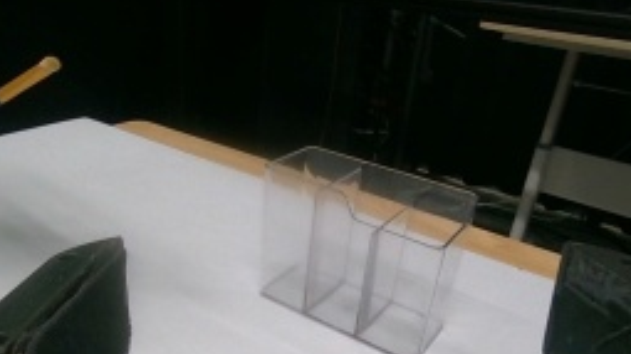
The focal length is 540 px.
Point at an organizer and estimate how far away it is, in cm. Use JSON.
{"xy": [387, 206], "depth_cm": 36.8}
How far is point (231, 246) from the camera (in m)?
0.465
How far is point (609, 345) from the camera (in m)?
0.079
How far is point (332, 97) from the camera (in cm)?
158.5
